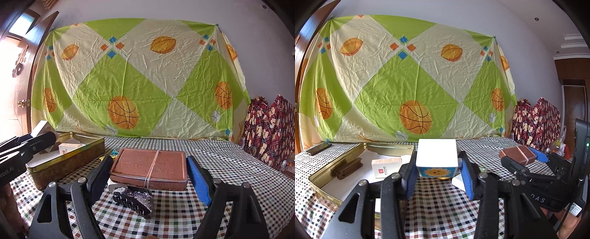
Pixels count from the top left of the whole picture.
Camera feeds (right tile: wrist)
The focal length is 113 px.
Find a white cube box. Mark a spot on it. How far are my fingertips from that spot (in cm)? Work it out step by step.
Where the fingertips would meet: at (439, 154), depth ≈ 13.1 cm
White cube box: at (437, 153), depth ≈ 10.3 cm
Forward = object depth - fingertip depth = 10.3 - 13.1 = -2.8 cm
Right of the fingertips ≈ -0.2 cm
Down from the fingertips ≈ -0.8 cm
Distance = √(forward² + right² + down²) = √((-2.8)² + (-0.2)² + (-0.8)²) = 2.9 cm
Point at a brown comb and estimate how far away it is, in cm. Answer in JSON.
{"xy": [347, 168], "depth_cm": 19.9}
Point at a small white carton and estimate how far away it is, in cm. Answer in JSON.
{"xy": [386, 166], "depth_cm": 23.3}
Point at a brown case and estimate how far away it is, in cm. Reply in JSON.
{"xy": [518, 154], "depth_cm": 15.6}
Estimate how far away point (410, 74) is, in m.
0.48
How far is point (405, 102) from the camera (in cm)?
49.7
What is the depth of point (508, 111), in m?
0.77
